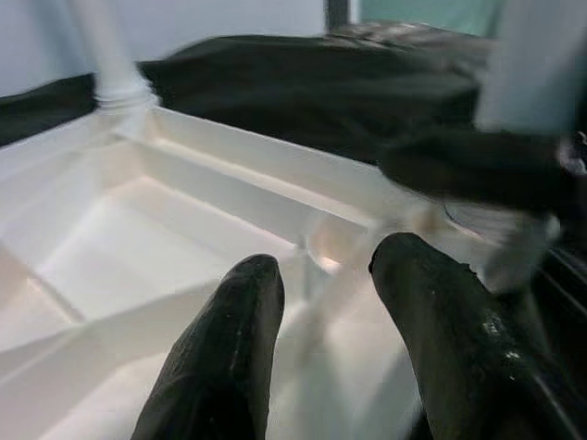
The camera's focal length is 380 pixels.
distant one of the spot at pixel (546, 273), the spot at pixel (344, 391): The spot at pixel (546, 273)
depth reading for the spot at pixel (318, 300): 5.8 inches
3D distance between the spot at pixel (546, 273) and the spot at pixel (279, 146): 6.1 inches
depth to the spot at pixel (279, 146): 9.0 inches
